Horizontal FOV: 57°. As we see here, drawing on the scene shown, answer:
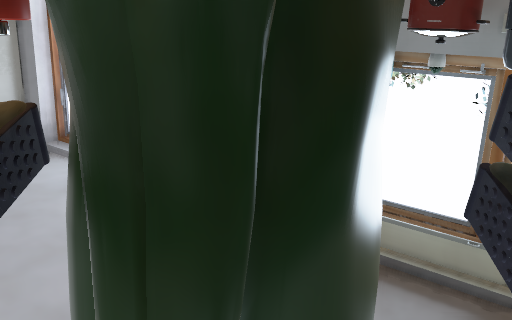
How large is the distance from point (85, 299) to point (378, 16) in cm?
8.6

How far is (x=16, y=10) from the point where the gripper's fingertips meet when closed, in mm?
445

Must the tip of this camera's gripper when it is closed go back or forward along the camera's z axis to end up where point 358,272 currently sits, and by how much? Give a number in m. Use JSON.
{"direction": "back", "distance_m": 0.018}

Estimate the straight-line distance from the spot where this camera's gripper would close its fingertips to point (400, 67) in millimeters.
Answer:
2636

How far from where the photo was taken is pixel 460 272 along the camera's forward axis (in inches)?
94.66

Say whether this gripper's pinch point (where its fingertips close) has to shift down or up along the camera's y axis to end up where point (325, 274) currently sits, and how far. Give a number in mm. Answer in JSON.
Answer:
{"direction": "down", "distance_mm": 29}

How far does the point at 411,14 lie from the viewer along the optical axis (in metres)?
2.02

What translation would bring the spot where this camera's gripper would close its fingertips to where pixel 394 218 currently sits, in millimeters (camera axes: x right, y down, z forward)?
(811, 349, 2646)

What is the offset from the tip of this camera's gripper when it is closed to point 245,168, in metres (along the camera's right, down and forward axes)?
(-0.004, 0.007, -0.052)

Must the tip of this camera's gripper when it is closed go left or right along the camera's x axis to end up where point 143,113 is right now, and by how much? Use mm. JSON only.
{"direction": "left", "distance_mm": 20}

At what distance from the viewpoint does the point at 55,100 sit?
479.3 centimetres

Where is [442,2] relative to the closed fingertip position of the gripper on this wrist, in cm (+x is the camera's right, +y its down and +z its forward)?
(74.5, -62.6, 176.5)

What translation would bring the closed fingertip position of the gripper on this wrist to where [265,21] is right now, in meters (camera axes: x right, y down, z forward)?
(0.000, -0.016, -0.058)

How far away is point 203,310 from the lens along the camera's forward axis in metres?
0.09

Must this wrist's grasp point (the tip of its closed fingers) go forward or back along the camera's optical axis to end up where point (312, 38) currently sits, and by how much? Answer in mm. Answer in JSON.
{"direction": "back", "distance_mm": 47}

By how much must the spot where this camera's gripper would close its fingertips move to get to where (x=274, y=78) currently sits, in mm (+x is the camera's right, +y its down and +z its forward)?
(1, -9, -47)

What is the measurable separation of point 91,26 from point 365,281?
87mm

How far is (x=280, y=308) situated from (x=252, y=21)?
0.180 feet

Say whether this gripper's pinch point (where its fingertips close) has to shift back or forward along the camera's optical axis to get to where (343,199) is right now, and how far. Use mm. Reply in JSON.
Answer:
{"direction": "back", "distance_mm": 34}

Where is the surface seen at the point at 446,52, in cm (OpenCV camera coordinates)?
(91.1, -51.4, 226.3)
